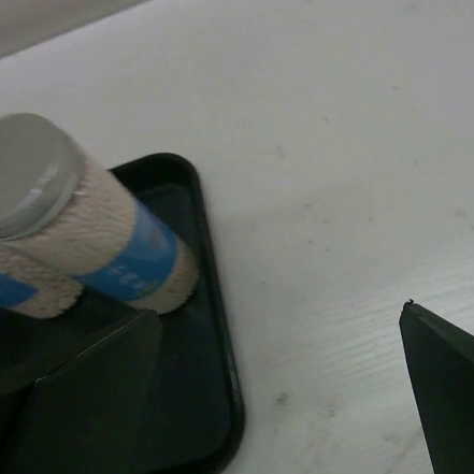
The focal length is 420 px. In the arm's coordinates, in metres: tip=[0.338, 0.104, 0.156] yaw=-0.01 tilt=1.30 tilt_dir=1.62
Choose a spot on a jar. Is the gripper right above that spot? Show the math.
Jar: pixel (25, 185)
Where the gripper would land: (336, 377)
Error right in the image ≈ -0.102 m
Error up in the image ≈ 0.057 m
Image right, in the arm's axes = (cos(yaw), sin(yaw)) = (cos(-0.01), sin(-0.01)) = (1.000, -0.010)
Image up, in the arm's axes = (-sin(yaw), cos(yaw)) = (0.010, 1.000)
Move = error right × image right + error up × image up = -0.102 × (1.000, -0.010) + 0.057 × (0.010, 1.000) = (-0.101, 0.058) m
New position = tip + move = (0.338, 0.104) + (-0.101, 0.058) = (0.237, 0.162) m
Distance to move = √((-0.101)² + 0.058²) = 0.116 m
Lined up (within 0.02 m)? 0.116 ≥ 0.02, so no
